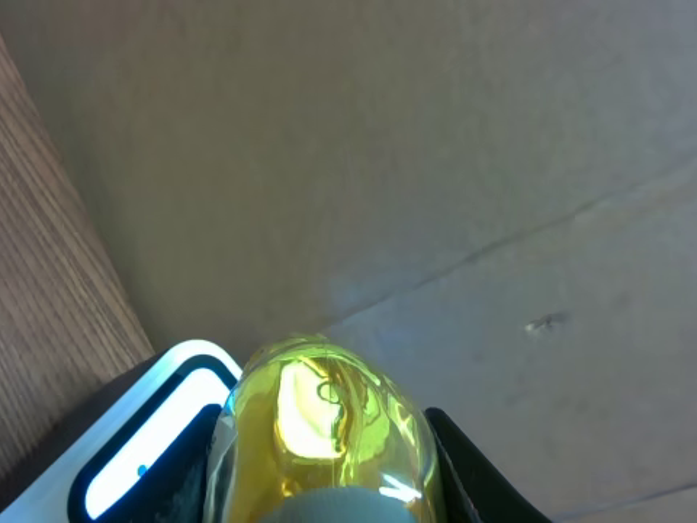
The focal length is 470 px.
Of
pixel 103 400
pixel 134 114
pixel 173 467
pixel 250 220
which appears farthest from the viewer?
pixel 134 114

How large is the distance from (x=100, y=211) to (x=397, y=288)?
0.21 m

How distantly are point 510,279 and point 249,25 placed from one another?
213 millimetres

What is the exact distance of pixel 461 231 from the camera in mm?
251

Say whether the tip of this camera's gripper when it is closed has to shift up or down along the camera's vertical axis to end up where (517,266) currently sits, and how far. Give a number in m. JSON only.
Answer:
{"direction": "up", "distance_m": 0.032}

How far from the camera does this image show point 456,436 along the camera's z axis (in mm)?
79

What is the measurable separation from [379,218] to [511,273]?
0.08m

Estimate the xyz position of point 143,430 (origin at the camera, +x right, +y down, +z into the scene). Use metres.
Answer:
(-0.082, 0.068, 0.186)

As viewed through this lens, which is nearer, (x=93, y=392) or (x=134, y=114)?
(x=93, y=392)

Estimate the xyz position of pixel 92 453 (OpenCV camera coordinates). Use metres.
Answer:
(-0.094, 0.071, 0.170)

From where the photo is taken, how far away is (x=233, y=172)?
0.29 metres

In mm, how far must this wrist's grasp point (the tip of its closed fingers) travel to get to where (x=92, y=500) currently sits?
123

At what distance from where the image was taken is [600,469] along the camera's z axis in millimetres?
239

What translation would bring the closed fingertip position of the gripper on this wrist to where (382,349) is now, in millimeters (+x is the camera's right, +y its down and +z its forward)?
(22, 16, 177)

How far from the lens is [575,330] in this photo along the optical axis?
237 mm

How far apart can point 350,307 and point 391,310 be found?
0.96 inches

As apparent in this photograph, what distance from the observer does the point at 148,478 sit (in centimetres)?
6.5

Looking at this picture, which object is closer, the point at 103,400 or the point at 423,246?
the point at 103,400

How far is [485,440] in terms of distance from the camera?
0.843 feet

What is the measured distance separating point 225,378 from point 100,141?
21.0cm

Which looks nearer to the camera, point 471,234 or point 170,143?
point 471,234

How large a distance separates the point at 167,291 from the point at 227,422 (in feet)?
0.82

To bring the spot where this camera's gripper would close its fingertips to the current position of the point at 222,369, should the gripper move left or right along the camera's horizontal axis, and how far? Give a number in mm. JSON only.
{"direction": "left", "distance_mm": 57}

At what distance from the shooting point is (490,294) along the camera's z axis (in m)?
0.25

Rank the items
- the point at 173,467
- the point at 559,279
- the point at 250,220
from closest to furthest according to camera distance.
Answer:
the point at 173,467
the point at 559,279
the point at 250,220

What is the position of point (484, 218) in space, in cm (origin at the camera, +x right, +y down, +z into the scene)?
(7.1, -2.2, 24.6)

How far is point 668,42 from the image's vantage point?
210 mm
